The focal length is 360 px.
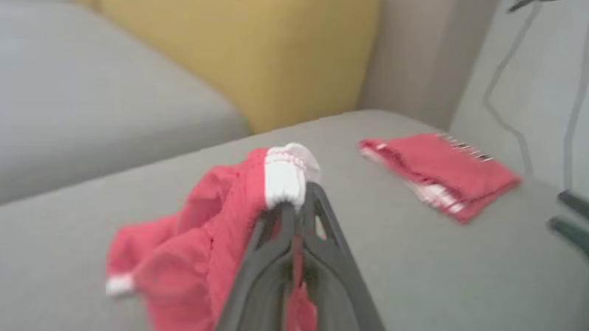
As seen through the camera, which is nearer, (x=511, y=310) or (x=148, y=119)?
(x=511, y=310)

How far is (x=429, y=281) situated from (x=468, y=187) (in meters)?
0.186

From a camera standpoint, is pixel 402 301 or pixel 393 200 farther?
pixel 393 200

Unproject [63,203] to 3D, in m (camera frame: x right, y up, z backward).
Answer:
(-0.261, -0.043, -0.409)

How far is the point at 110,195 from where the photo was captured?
1.412 feet

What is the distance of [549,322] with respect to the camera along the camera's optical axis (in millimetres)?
393

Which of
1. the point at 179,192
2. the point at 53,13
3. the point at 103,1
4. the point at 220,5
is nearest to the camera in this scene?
the point at 179,192

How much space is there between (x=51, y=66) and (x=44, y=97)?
147 mm

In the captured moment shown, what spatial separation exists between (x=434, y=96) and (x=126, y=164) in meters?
0.721

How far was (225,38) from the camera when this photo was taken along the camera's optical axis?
0.859 m

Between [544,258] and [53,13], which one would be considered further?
[53,13]

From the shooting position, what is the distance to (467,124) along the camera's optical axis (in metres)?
1.051

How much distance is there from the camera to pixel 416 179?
20.97 inches

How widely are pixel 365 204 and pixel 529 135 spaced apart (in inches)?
27.21

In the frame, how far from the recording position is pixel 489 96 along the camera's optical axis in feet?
3.233

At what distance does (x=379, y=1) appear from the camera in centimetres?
80.6

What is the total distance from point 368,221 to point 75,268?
1.024 feet

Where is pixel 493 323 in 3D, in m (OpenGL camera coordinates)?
(0.200, -0.159, -0.372)

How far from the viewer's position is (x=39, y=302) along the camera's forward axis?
0.992ft

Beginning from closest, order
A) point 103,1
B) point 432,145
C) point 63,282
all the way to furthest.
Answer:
point 63,282 → point 432,145 → point 103,1

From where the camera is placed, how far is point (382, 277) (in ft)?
1.260

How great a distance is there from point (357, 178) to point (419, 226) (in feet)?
0.359

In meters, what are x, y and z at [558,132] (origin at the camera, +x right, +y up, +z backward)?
(0.656, 0.081, -0.886)
